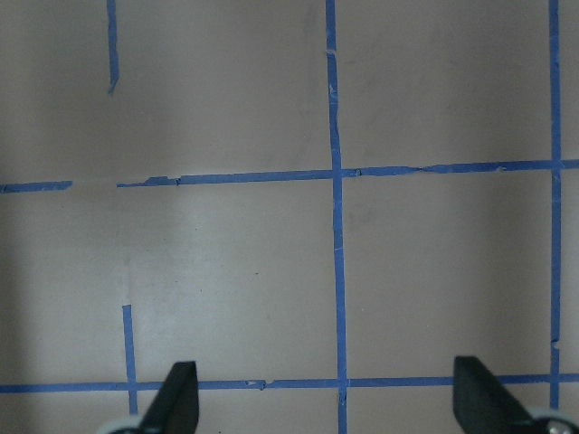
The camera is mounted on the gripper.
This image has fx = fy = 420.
distance pixel <565, 210> to pixel <379, 315> (centimeters) = 23.4
range to pixel <103, 310> (centimeters) = 49.2
pixel <379, 315> depth (centimeters) = 47.8
pixel <558, 61> distance to camera (centimeters) = 44.9
